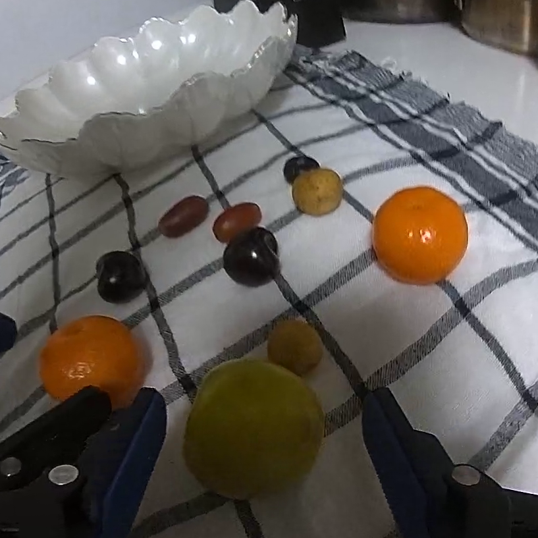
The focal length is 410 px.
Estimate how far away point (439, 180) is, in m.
0.221
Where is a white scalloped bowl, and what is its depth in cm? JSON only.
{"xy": [143, 97], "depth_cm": 37.9}
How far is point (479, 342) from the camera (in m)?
0.154
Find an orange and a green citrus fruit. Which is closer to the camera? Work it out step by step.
Orange: at (417, 228), depth ≈ 16.3 cm
Green citrus fruit: at (256, 422), depth ≈ 11.4 cm
Comparison: 11.4 < 16.3
Answer: green citrus fruit
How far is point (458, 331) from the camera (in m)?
0.160
